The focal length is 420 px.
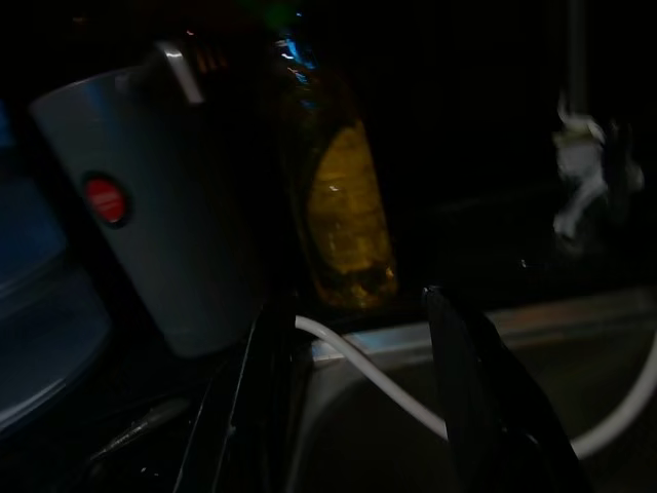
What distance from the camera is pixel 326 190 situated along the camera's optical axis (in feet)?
1.21

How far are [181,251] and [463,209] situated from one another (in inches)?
10.67

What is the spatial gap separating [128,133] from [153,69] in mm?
71

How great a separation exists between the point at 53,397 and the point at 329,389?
0.792 ft

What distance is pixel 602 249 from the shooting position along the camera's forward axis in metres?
0.35

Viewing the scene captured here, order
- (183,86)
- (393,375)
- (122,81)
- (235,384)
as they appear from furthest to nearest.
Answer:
(393,375)
(122,81)
(183,86)
(235,384)

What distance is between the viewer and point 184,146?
31.7 centimetres

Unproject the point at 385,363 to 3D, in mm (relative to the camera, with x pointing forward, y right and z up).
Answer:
(350, 46, -107)

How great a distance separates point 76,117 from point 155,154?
2.30 inches

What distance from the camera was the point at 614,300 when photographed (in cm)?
32.4

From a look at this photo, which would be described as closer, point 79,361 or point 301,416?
point 301,416

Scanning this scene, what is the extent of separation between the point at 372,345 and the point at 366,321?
0.95 inches

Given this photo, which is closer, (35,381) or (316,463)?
(316,463)

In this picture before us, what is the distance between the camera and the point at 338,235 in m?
0.38

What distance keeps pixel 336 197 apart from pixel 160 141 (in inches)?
5.92

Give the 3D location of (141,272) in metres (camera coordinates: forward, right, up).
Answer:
(0.343, -0.160, -0.029)

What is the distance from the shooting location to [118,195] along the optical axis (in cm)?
30.9

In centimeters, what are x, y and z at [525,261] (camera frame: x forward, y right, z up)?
(37.4, 17.6, -2.1)

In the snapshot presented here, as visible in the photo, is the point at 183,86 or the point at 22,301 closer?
the point at 183,86

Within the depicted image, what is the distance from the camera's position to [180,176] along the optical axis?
31.8cm

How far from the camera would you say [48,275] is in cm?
36.6

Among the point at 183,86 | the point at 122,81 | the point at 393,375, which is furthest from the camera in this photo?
the point at 393,375

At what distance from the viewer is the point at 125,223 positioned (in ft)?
1.04
